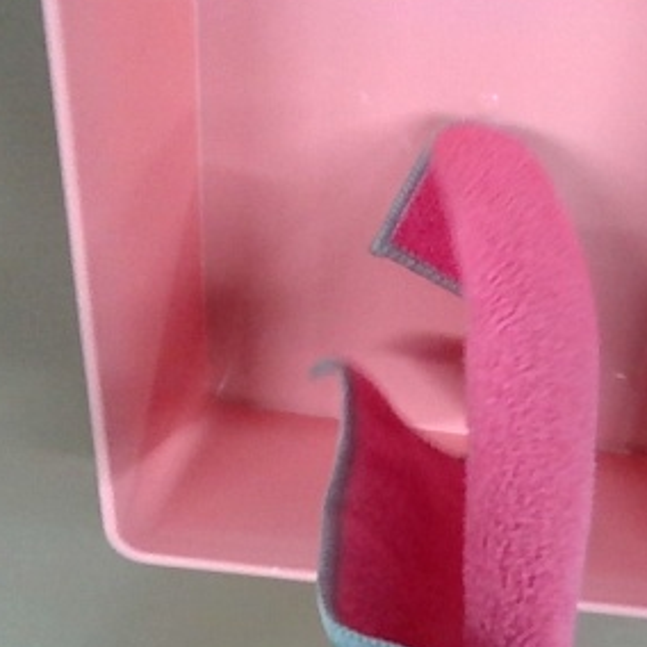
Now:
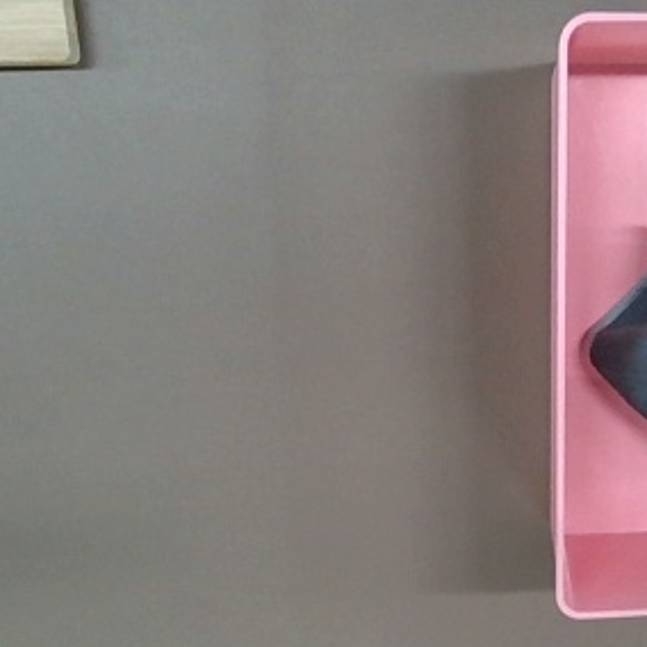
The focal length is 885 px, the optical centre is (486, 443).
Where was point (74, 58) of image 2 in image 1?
out of view
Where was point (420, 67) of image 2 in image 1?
out of view
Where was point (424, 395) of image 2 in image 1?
out of view
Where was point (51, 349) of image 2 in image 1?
out of view
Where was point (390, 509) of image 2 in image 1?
out of view
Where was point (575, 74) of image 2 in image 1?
out of view
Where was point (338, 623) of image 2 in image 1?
out of view
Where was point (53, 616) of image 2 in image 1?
out of view
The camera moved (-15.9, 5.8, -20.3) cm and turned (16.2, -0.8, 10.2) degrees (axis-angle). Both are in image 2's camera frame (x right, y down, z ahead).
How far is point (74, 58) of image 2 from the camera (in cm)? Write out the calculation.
Same point in image 1: out of view, so can't triangulate
Estimated depth ~ 49.7 cm
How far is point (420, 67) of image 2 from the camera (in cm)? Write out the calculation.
Same point in image 1: out of view, so can't triangulate
Estimated depth ~ 51.4 cm
